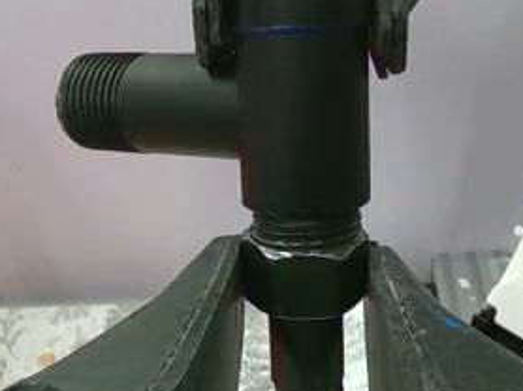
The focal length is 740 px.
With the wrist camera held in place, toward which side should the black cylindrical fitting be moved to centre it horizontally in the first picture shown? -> right
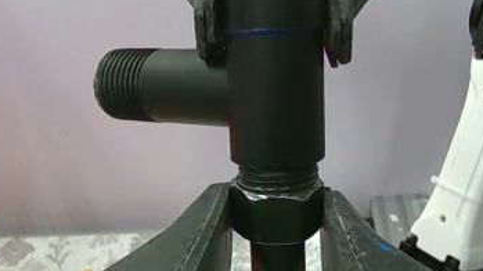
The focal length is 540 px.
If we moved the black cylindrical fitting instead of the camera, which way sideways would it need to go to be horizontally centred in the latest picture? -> right
